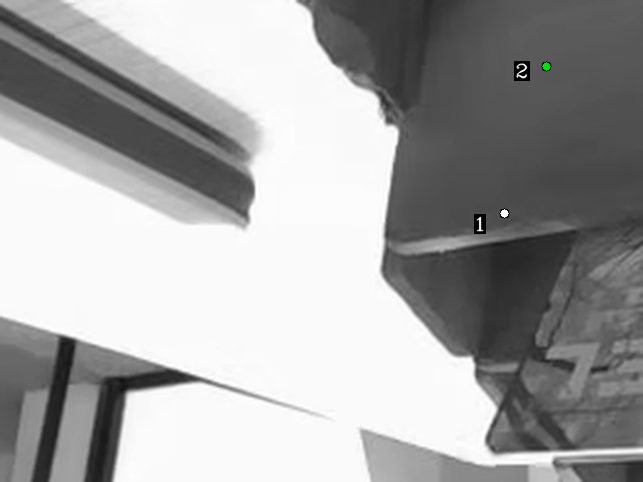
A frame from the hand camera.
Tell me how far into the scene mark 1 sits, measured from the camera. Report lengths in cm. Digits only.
13.9
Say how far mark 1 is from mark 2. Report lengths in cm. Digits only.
2.1
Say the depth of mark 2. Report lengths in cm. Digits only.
14.4
